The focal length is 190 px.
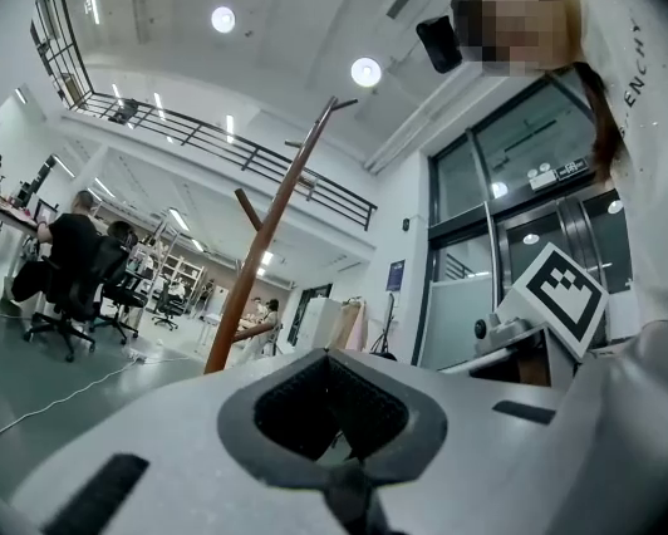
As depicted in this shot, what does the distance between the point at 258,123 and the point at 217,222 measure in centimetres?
261.5

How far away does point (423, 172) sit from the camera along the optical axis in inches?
126.77

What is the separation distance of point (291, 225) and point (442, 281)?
8.194ft

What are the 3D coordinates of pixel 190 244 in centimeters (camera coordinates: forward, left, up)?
(572.5, 513.6, 78.6)

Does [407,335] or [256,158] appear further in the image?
[256,158]

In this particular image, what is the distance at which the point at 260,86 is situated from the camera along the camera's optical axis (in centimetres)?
313.7

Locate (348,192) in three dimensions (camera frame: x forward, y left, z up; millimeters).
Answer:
(3881, -320, 1604)

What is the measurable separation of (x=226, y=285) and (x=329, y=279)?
366.2 centimetres

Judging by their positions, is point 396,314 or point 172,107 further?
point 172,107

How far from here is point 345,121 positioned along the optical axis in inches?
147.03

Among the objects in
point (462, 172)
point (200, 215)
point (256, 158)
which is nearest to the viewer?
point (462, 172)

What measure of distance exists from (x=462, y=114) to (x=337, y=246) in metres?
3.322

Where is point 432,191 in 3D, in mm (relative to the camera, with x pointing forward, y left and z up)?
(3129, -1827, 1379)

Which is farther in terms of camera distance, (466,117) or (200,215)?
(200,215)

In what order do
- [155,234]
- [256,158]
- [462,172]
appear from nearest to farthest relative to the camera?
[155,234] → [462,172] → [256,158]

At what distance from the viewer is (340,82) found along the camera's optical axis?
2977 millimetres

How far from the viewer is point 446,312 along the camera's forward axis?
2.259 metres

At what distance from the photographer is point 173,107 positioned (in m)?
3.149

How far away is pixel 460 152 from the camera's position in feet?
9.429

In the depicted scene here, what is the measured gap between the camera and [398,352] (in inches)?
86.38

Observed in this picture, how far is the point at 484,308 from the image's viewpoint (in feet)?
6.006

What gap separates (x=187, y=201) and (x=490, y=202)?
5.715m

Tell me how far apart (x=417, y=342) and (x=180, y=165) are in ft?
14.990
